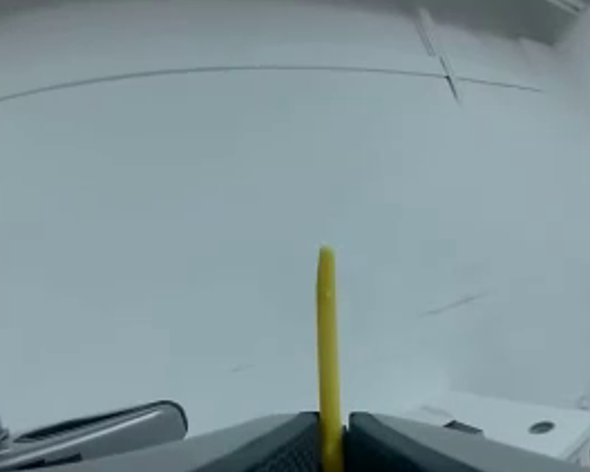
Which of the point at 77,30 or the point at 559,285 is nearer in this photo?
the point at 77,30

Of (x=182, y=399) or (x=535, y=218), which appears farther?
(x=535, y=218)

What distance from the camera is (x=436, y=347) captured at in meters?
1.128

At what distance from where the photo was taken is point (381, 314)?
112.5 cm

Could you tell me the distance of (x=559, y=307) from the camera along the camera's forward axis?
1.314 metres

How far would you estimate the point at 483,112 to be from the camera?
1564mm

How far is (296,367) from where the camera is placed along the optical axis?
1.018 meters

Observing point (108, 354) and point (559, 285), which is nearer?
point (108, 354)

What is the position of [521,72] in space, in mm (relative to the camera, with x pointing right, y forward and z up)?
(1453, 1792, 1092)

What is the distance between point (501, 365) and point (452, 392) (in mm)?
286

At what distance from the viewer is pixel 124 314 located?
964mm

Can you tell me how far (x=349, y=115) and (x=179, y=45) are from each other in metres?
0.768

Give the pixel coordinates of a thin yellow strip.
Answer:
(327, 336)

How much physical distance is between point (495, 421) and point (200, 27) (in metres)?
1.802

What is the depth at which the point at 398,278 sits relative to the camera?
3.871ft

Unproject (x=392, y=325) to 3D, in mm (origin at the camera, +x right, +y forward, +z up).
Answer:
(339, 1122, -315)

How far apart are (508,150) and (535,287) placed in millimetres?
721

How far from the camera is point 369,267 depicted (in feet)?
3.836
